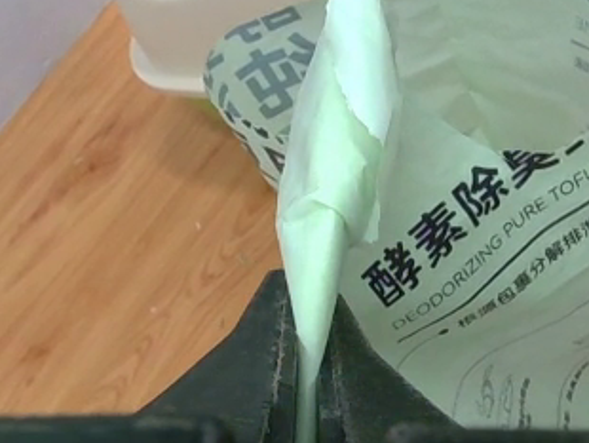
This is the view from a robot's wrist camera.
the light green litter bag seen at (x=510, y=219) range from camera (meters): 0.167
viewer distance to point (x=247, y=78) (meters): 0.209
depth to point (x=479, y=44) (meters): 0.201
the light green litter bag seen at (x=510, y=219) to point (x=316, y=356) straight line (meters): 0.082
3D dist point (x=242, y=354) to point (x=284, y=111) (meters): 0.111
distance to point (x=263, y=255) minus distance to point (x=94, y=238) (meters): -0.084
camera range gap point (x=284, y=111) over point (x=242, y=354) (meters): 0.099
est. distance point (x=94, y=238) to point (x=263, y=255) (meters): 0.155
